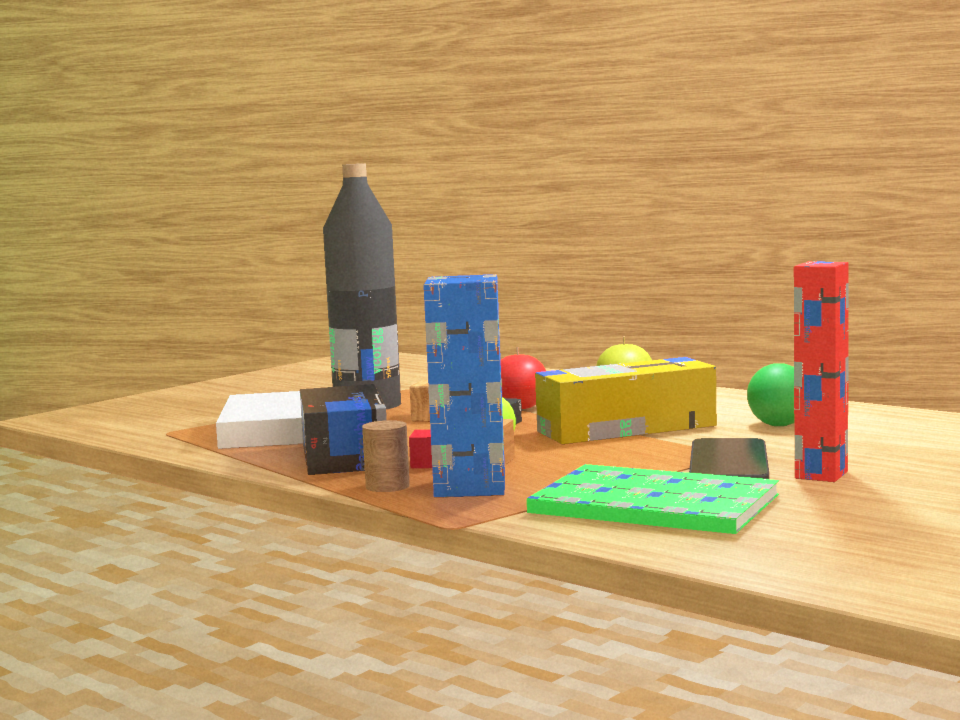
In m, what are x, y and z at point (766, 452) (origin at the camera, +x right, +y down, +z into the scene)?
(0.296, 0.096, 1.411)

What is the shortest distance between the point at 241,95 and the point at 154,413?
3.238 metres

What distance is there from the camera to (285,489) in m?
1.374

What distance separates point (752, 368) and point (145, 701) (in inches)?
102.71

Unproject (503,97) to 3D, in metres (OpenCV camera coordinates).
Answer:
(0.080, -0.889, 4.621)

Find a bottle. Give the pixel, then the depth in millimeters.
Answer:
(361, 290), 1707 millimeters

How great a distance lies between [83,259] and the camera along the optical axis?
5.088 m

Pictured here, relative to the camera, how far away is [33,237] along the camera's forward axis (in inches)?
201.62

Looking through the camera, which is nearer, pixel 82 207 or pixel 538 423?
pixel 538 423

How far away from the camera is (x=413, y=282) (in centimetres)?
480.6

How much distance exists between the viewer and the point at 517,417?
5.319ft

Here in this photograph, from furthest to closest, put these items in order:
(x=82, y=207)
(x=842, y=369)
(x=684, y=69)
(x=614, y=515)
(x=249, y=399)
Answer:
(x=82, y=207), (x=684, y=69), (x=249, y=399), (x=842, y=369), (x=614, y=515)

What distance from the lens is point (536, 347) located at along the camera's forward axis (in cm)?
474.2

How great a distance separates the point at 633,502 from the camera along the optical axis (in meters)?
1.213

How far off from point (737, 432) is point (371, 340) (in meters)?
0.476

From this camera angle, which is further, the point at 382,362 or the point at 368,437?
the point at 382,362

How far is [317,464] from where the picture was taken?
1416mm

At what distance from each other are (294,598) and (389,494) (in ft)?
6.119
